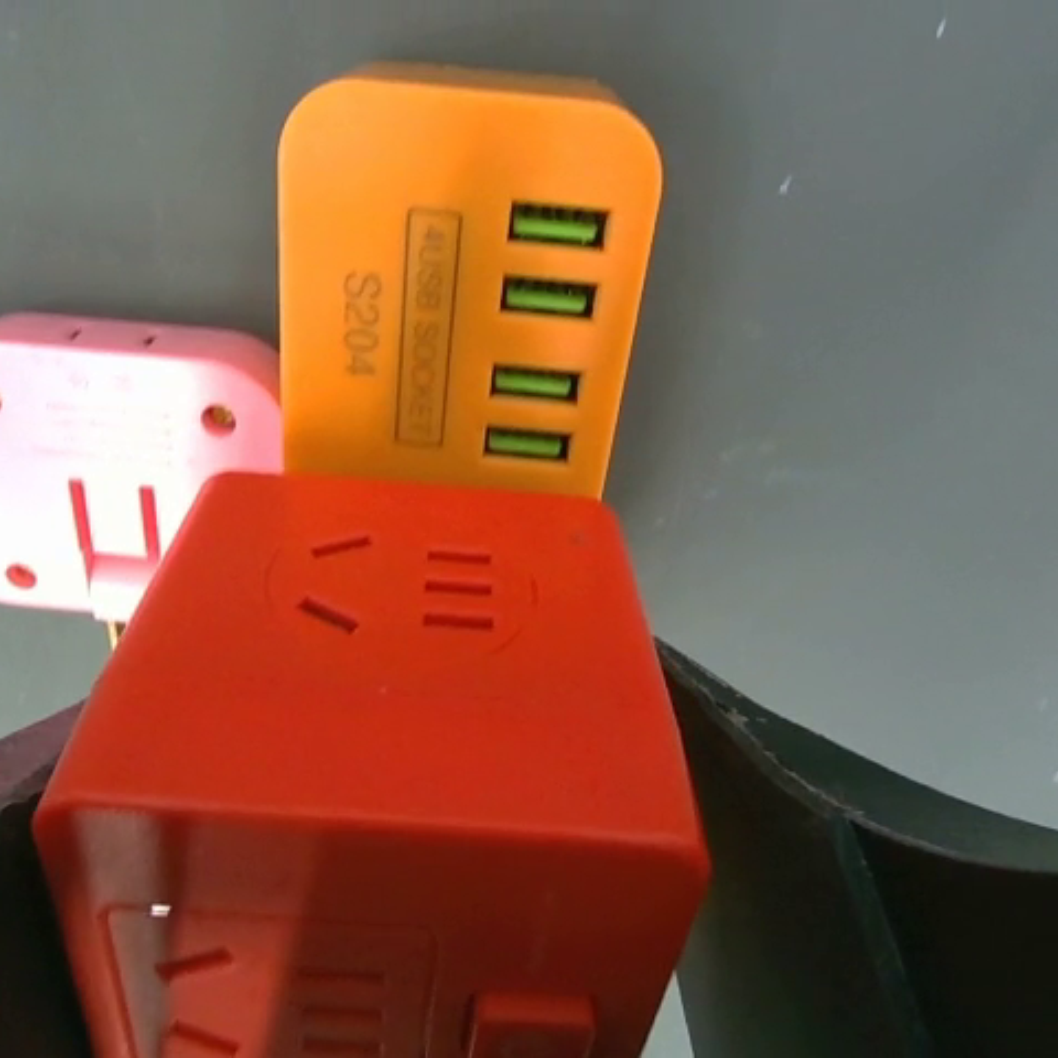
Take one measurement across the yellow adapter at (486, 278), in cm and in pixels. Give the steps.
True size: about 4.8 cm
Opposite edges: (281, 262), (639, 291)
Size in pixels = sqrt((639 - 281)^2 + (291 - 262)^2) = 359 px
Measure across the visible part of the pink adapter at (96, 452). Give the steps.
True size: about 5.6 cm
Opposite edges: (83, 609), (108, 319)
Size in pixels = sqrt((108 - 83)^2 + (609 - 319)^2) = 291 px
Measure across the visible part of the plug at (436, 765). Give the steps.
True size: about 6.0 cm
Opposite edges: (58, 765), (684, 765)
Size in pixels = 684 - 58 = 626 px
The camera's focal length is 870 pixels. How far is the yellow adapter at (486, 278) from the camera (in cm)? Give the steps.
Distance from the camera = focal length * true size / size in pixels = 870 * 4.8 / 359 = 11.6 cm
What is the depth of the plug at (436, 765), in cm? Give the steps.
Distance from the camera = focal length * true size / size in pixels = 870 * 6.0 / 626 = 8.3 cm
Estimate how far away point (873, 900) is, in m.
0.066
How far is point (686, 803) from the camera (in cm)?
8.2
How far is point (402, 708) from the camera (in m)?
0.088
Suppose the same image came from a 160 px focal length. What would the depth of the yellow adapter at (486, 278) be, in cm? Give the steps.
Distance from the camera = focal length * true size / size in pixels = 160 * 4.8 / 359 = 2.1 cm
